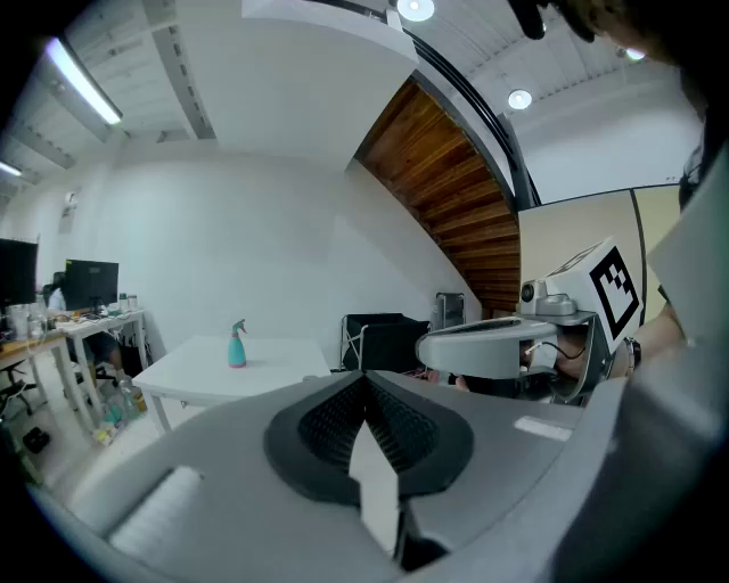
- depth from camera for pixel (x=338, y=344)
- Approx. 1.885 m.
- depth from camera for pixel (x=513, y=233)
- Approx. 1.478 m.
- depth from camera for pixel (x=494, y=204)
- Approx. 1.438 m.
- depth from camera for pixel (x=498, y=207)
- Approx. 1.410 m.
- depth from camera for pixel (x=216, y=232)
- Approx. 1.327 m.
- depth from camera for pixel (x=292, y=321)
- Approx. 1.673 m.
